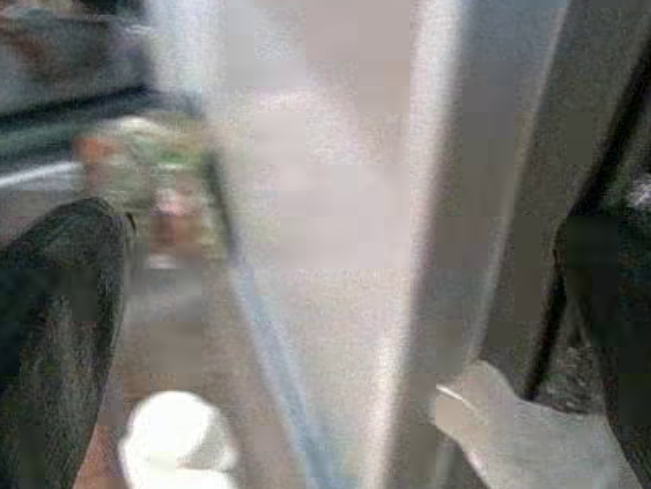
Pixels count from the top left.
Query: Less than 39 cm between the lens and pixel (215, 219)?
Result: no
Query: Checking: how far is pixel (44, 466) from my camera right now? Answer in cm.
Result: ~7.1 cm
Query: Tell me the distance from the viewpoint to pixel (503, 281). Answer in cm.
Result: ~11.7 cm
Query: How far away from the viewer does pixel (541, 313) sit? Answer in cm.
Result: ~11.9 cm
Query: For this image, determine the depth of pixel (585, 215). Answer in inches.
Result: ~3.6 in
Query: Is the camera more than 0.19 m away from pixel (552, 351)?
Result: no
